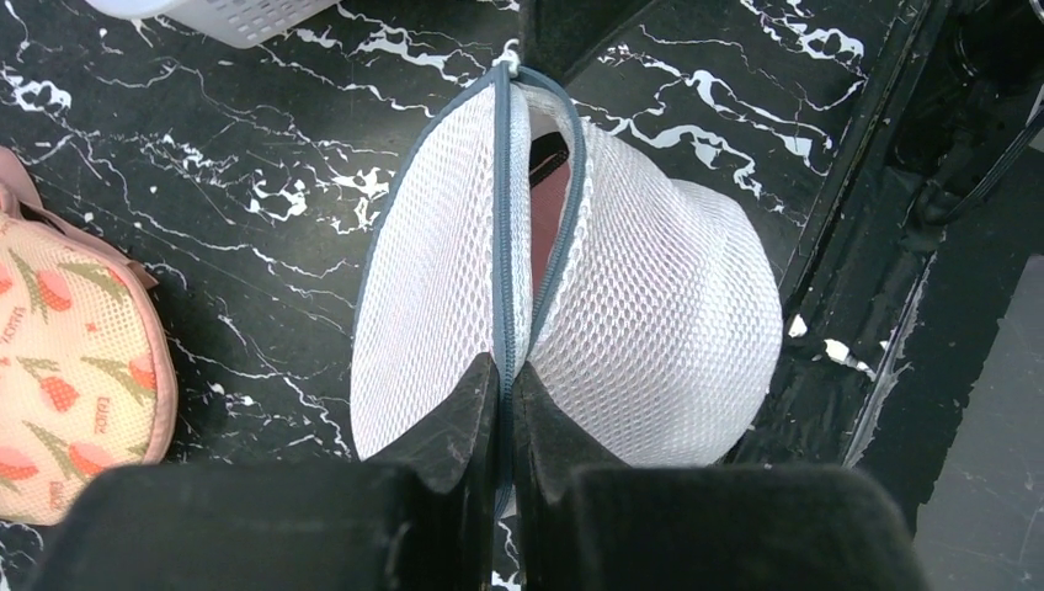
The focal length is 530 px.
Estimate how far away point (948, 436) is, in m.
0.331
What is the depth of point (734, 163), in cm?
35.4
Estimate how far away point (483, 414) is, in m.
0.099
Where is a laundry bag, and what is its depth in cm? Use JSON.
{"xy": [574, 264], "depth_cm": 15.2}
